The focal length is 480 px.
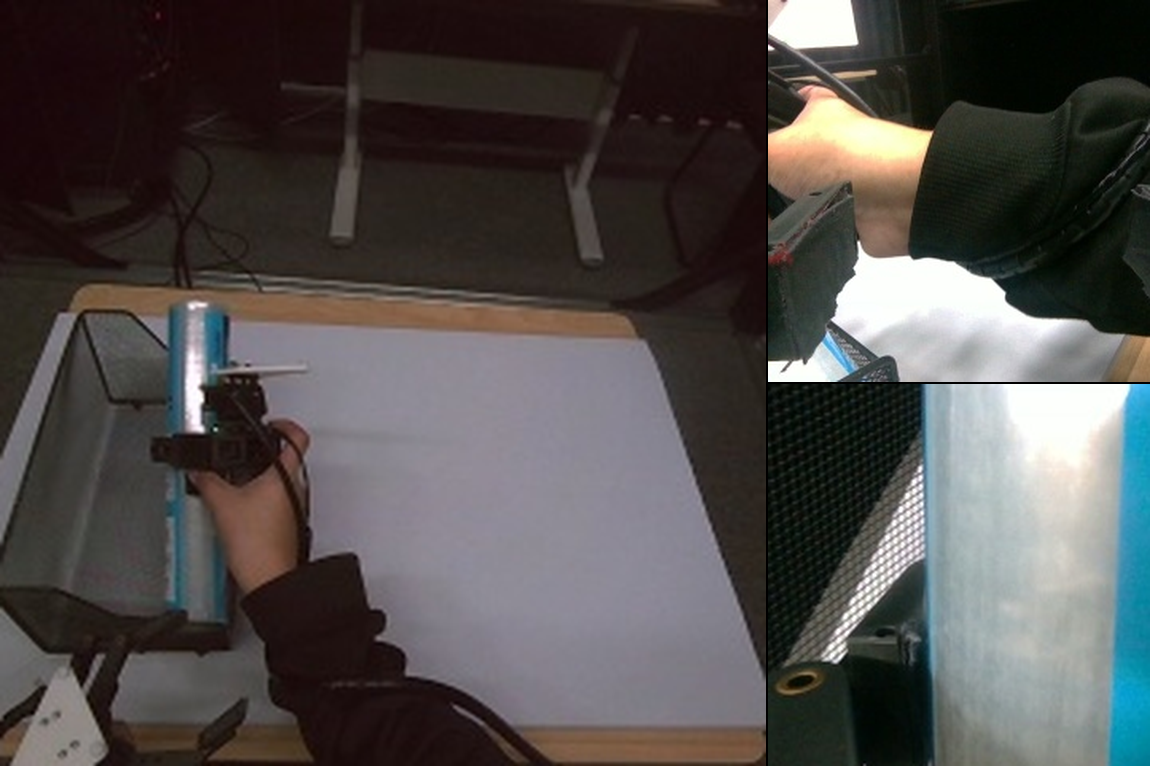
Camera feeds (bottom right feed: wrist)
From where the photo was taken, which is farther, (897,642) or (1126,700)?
(897,642)

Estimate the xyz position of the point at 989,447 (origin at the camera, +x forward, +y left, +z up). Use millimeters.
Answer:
(53, -3, 14)

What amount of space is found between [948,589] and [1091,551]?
2.0 cm

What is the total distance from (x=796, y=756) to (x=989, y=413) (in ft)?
0.148

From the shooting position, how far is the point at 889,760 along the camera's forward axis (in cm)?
8.1

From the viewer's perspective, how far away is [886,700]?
78 mm

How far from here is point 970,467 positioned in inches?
2.18

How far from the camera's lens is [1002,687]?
61 mm

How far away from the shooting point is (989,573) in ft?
0.188

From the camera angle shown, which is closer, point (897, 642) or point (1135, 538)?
point (1135, 538)

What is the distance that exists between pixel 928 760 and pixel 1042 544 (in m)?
0.045

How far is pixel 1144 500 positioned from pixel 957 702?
0.037 m

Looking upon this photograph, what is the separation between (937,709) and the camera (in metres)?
0.072

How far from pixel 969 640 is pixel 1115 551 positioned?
2.2 centimetres

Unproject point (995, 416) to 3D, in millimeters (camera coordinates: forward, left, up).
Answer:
(51, -4, 17)

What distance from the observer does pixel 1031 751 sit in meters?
0.061

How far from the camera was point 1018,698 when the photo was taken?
0.197 feet

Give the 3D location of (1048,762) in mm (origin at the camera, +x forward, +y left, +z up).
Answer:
(60, -11, -24)

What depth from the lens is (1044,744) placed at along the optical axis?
0.060 meters
